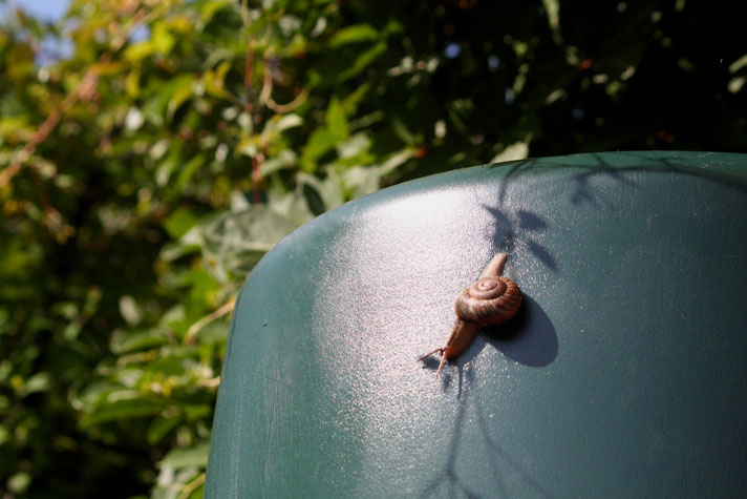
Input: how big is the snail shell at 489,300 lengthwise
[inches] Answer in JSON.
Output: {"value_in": 1.0}
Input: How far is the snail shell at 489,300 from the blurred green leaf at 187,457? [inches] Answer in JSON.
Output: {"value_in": 16.1}
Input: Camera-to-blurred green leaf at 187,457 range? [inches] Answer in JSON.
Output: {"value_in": 31.8}
